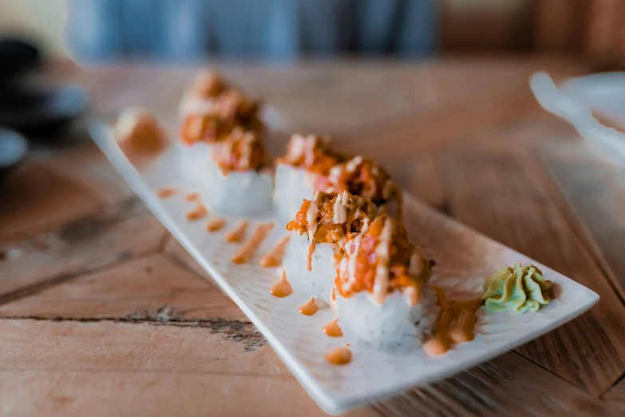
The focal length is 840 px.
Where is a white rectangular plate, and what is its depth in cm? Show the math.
Location: (306, 331)
Edges: (95, 140), (562, 323)
Apparent span = √((562 - 95)² + (323 - 140)²) = 502 px
Actual span ≈ 20.5 cm
Distance = focal length · actual span / apparent span = 840 · 20.5 / 502 = 34.3 cm
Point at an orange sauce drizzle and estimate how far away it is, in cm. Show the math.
Location: (452, 323)
Edges: (433, 354), (470, 299)
Apparent span = √((470 - 433)² + (354 - 299)²) = 66 px
Actual span ≈ 2.6 cm
Distance = focal length · actual span / apparent span = 840 · 2.6 / 66 = 33.1 cm
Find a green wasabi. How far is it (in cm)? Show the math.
Location: (516, 289)
Edges: (484, 291), (551, 287)
Apparent span = √((551 - 484)² + (291 - 287)²) = 67 px
Actual span ≈ 2.7 cm
Distance = focal length · actual span / apparent span = 840 · 2.7 / 67 = 33.9 cm
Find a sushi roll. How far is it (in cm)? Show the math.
Location: (385, 287)
Edges: (375, 219), (393, 348)
Apparent span = √((393 - 375)² + (348 - 219)²) = 130 px
Actual span ≈ 5.0 cm
Distance = focal length · actual span / apparent span = 840 · 5.0 / 130 = 32.3 cm
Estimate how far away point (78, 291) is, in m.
0.386
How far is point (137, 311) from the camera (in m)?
0.369
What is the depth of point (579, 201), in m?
0.462
